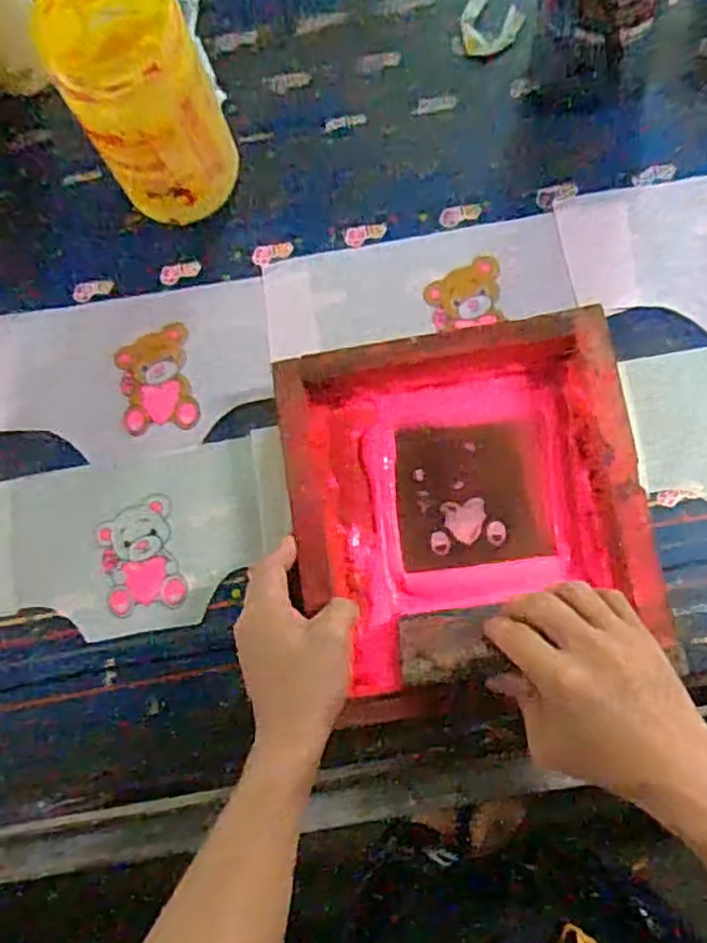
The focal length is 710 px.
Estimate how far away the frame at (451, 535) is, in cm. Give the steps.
Edge pixels: (364, 344), (433, 710)
True size ~ 26.3 cm
Apparent size = sqrt((433 - 364)**2 + (710 - 344)**2) = 372 px
Depth = focal length * true size / apparent size = 710 * 26.3 / 372 = 50.2 cm
